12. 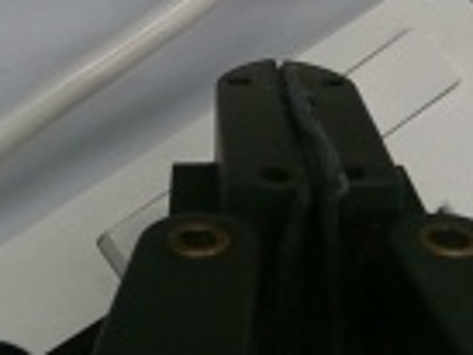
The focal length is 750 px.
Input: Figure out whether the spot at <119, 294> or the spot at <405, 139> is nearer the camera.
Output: The spot at <119, 294>
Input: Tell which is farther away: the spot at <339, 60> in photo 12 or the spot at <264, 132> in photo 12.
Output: The spot at <339, 60> in photo 12
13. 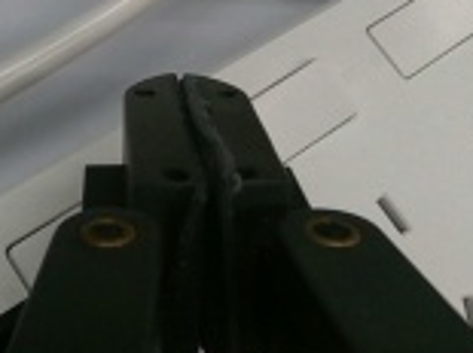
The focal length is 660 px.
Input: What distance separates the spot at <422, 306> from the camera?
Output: Approx. 67 mm
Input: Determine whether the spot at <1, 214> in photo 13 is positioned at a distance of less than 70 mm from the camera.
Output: No
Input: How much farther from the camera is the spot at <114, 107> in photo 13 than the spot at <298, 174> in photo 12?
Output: 65 mm
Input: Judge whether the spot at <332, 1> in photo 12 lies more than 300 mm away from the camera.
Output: No
